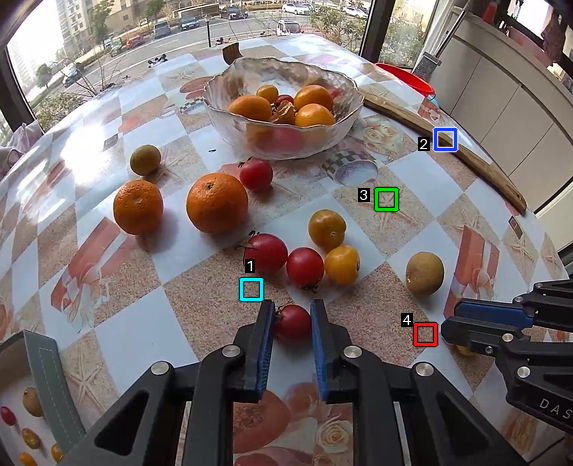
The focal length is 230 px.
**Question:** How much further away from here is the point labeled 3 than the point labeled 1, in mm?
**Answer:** 37 mm.

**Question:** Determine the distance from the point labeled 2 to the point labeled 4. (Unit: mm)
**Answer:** 210 mm.

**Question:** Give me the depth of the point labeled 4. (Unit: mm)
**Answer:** 122 mm.

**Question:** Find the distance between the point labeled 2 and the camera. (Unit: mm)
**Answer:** 204 mm.

